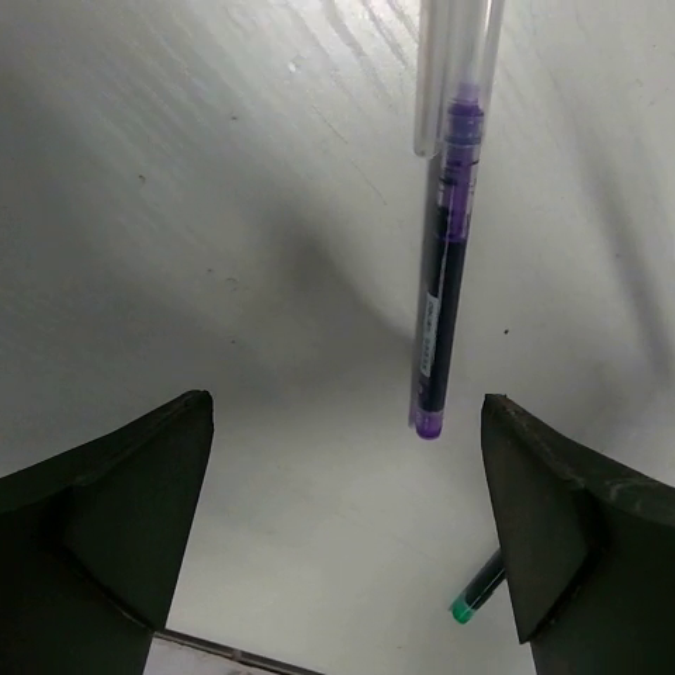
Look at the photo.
Projected onto the approach axis, the distance from the fingertips to the pen located at (460, 28) comes to 0.055 m.
In this image, the pen located at (460, 28) sits on the gripper's right.
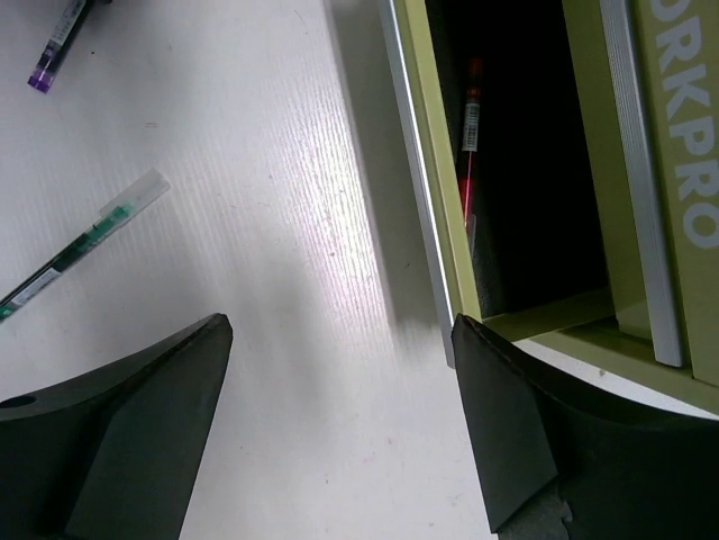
Projected onto the approach axis, the distance from the fingertips to the marker located at (151, 186) comes to 0.131 m.
In this image, the marker located at (151, 186) sits on the gripper's left.
